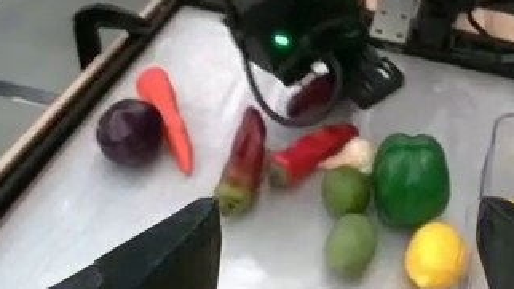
Put a dot at the midpoint of the carrot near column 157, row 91 and the green pepper near column 409, row 170: is the carrot to the dot's right or left?
[A] left
[B] right
[A] left
If the image were rotated 180 degrees, which side of the red pepper near column 294, row 162 would the carrot be on, right or left?
[A] right
[B] left
[A] right
Between the green pepper near column 409, row 170 and the image centre, which has the smaller pixel x-coordinate, the centre or the object?
[A] the object
[B] the centre
[B] the centre
